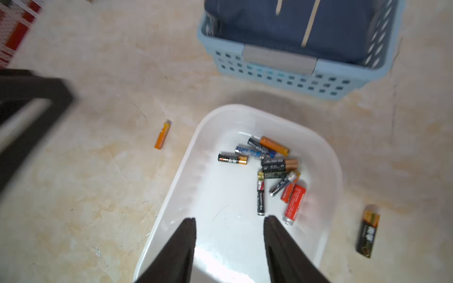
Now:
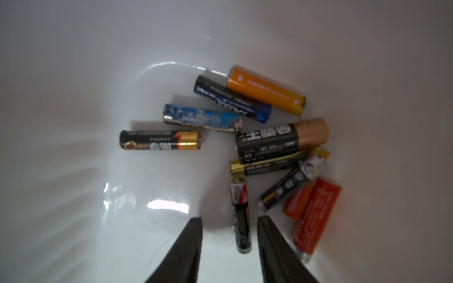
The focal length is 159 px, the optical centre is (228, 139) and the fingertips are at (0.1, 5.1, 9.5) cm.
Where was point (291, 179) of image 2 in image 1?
[282, 181]
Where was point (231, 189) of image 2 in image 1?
[257, 183]
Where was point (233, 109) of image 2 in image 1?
[261, 150]
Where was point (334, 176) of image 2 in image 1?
[303, 185]
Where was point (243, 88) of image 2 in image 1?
[265, 144]
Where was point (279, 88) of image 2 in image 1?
[279, 145]
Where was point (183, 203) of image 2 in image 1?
[238, 187]
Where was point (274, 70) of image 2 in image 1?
[277, 139]
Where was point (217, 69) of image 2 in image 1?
[256, 136]
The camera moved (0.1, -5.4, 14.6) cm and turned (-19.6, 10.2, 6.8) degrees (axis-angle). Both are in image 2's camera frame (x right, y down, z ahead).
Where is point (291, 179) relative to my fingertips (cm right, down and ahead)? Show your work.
In image 1: (282, 181)
Lens distortion: small
Corrected for the turn = (282, 181) rotated by (19.6, -10.2, -6.8) degrees = (252, 120)
Shift in y = 120 - 179 = -59 px
Pixels from centre = 120 - 139 = -19 px
Depth = (focal length * move down - pixels from centre * move ahead) / shift = (159 * (-5.4) - (-19) * 14.6) / (-59) = (-858.6 - (-277.4)) / (-59) = -581.2 / (-59) = 9.9 cm
Right of the camera ≈ 3.9 cm
Down from the camera ≈ 2.3 cm
From the fingertips = (right, down, depth) - fingertips = (3.9, 2.3, 9.9) - (0.1, 5.1, 9.5) = (3.8, -2.8, 0.4) cm
Between the fingers? no
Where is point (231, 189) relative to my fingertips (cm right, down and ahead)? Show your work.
In image 1: (257, 183)
Lens distortion: small
Corrected for the turn = (257, 183) rotated by (19.6, -10.2, -6.8) degrees = (229, 125)
Shift in y = 125 - 189 = -64 px
Pixels from centre = 125 - 139 = -14 px
Depth = (focal length * move down - pixels from centre * move ahead) / shift = (159 * (-5.4) - (-14) * 14.6) / (-64) = (-858.6 - (-204.4)) / (-64) = -654.2 / (-64) = 10.2 cm
Right of the camera ≈ 0.2 cm
Down from the camera ≈ 3.0 cm
From the fingertips = (right, down, depth) - fingertips = (0.2, 3.0, 10.2) - (0.1, 5.1, 9.5) = (0.1, -2.1, 0.7) cm
Between the fingers? no
